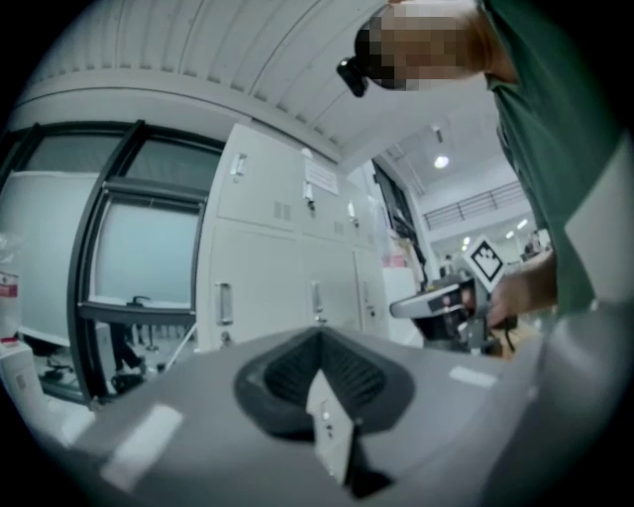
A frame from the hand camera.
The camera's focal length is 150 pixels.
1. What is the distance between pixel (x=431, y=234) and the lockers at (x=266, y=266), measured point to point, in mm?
~6566 mm
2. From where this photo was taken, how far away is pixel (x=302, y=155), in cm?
~64.3 cm
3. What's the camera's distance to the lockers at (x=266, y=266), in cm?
~41.9 cm
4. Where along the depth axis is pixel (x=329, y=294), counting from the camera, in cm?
~54.2 cm
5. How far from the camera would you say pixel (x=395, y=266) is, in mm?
~1136 mm
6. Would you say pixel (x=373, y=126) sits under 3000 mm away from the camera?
yes
